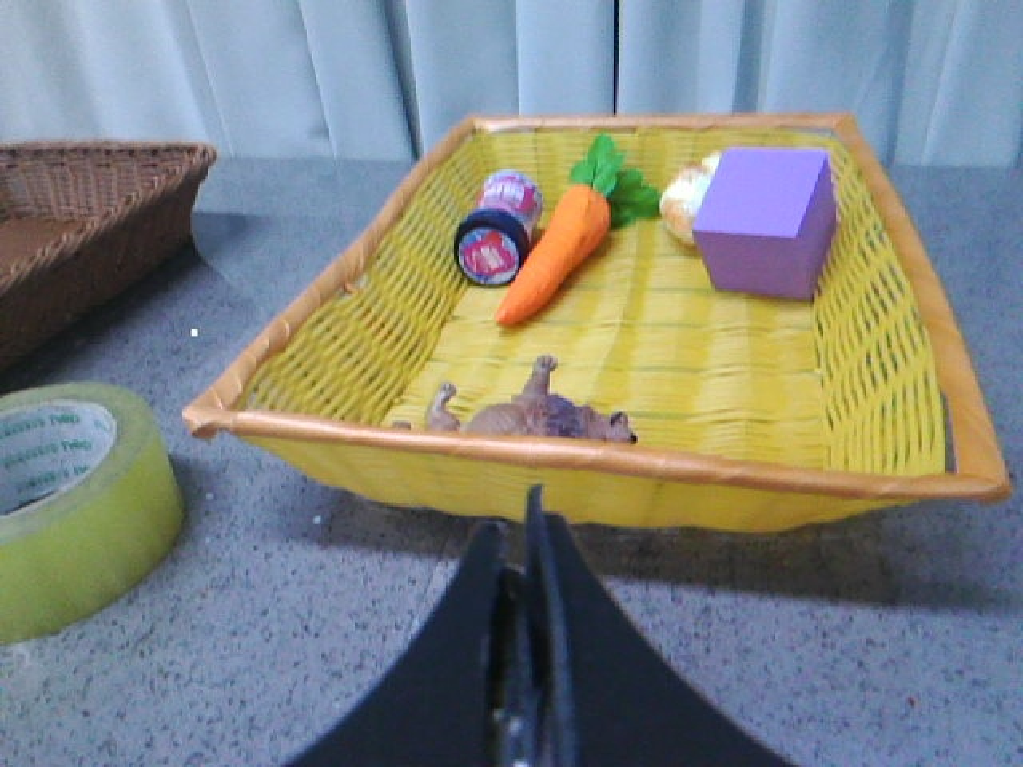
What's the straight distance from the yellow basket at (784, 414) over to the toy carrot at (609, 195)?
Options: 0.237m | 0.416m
0.237m
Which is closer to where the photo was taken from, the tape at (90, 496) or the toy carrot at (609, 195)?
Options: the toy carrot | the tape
the tape
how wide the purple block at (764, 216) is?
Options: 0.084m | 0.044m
0.084m
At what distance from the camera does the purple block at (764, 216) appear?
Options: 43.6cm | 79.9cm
43.6cm
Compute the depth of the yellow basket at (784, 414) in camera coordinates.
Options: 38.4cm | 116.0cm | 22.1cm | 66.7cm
38.4cm
